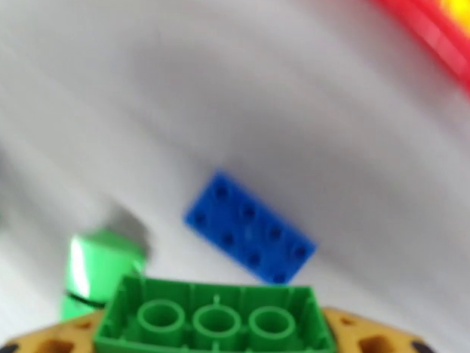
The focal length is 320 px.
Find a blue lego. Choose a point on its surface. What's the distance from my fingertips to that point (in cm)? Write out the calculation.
Where the fingertips would meet: at (223, 328), depth ≈ 9.0 cm
Blue lego: at (225, 215), depth ≈ 15.0 cm
Forward = object depth - fingertip depth = 15.0 - 9.0 = 6.0 cm
Right of the fingertips ≈ 0.2 cm
Down from the fingertips ≈ -2.8 cm
Distance = √(forward² + right² + down²) = √(6.0² + 0.2² + (-2.8)²) = 6.6 cm
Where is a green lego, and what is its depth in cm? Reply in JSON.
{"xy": [167, 335], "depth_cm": 7.1}
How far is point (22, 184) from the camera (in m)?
0.177
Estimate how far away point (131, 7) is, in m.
0.172
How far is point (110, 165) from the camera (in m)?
0.173
